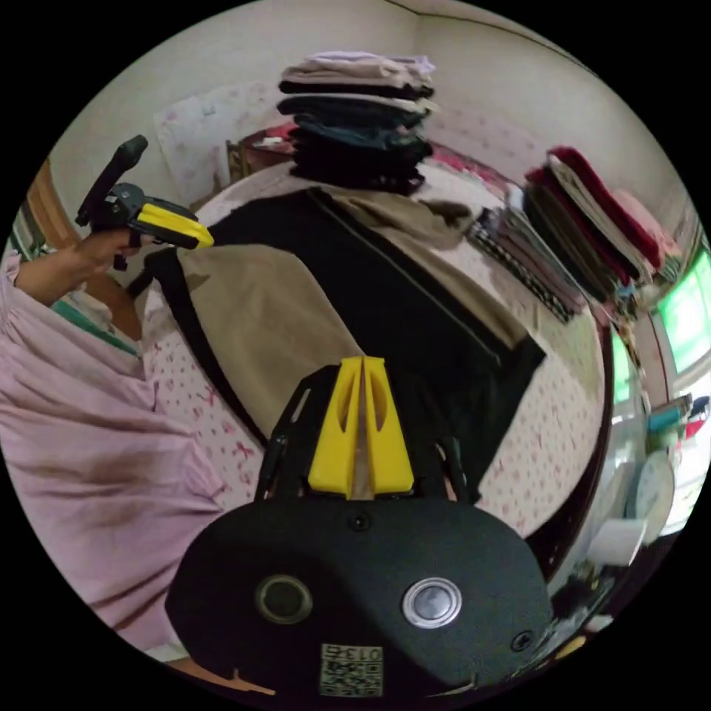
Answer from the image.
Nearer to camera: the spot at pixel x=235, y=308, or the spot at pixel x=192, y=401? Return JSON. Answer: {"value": "spot at pixel x=192, y=401"}
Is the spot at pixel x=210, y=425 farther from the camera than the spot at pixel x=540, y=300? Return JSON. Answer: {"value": false}
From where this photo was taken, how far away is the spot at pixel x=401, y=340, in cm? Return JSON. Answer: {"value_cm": 33.7}
